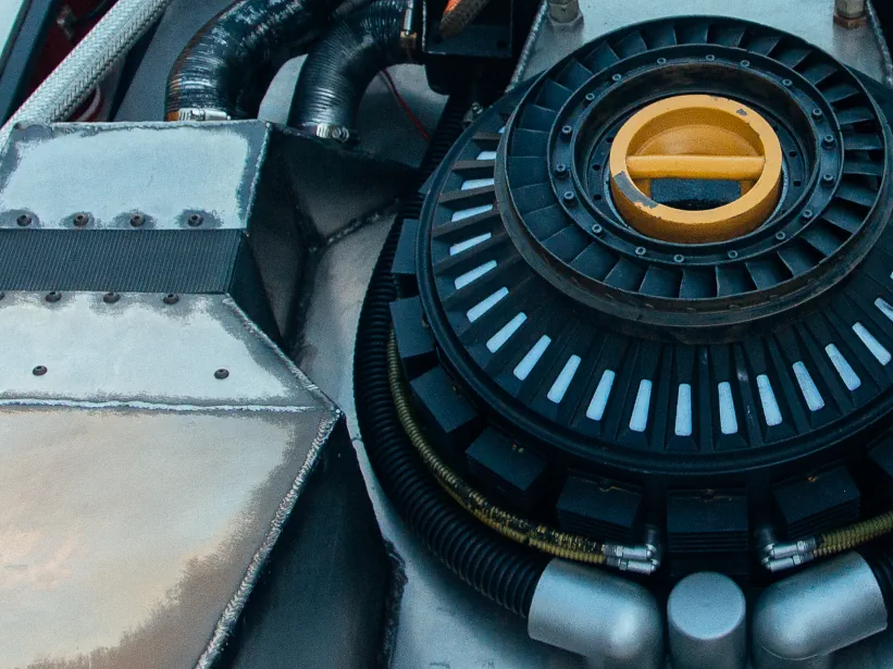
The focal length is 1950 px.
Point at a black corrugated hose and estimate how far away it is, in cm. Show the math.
Position in the image: (393, 445)
Edge pixels: (447, 102), (476, 591)
Size in pixels = sqrt((476 - 447)^2 + (591 - 102)^2) = 490 px
True size: about 34.7 cm
Distance = focal length * true size / size in pixels = 1950 * 34.7 / 490 = 138.1 cm
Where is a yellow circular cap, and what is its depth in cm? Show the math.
Position in the image: (696, 159)
Edge pixels: (610, 169), (783, 162)
Size in pixels = sqrt((783 - 610)^2 + (169 - 162)^2) = 173 px
True size: about 11.9 cm
Distance = focal length * true size / size in pixels = 1950 * 11.9 / 173 = 134.1 cm
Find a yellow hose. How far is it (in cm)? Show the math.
Position in the image: (474, 497)
Edge pixels: (388, 393), (602, 564)
Size in pixels = sqrt((602 - 388)^2 + (564 - 393)^2) = 274 px
True size: about 18.7 cm
Distance = focal length * true size / size in pixels = 1950 * 18.7 / 274 = 133.1 cm
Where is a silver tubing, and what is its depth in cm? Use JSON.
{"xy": [67, 87], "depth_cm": 154.1}
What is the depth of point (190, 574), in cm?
114.8
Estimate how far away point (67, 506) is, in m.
1.189
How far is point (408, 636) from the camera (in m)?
1.386
